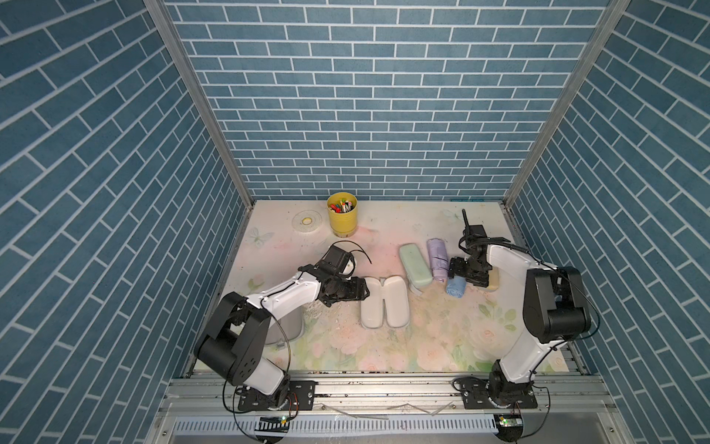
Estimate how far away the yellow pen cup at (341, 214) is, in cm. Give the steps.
Physical size ≈ 18.3 cm
Opposite edges: (341, 191), (341, 237)
Size in pixels = 237 - 191 = 46 px
Focal length ≈ 270 px
Distance = focal length × physical size / size in pixels = 270 × 18.3 / 46 = 107.4 cm
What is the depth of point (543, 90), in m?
0.897
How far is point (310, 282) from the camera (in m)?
0.610
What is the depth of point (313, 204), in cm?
122.6
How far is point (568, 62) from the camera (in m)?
0.832
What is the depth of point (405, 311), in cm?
89.2
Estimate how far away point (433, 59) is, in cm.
81.7
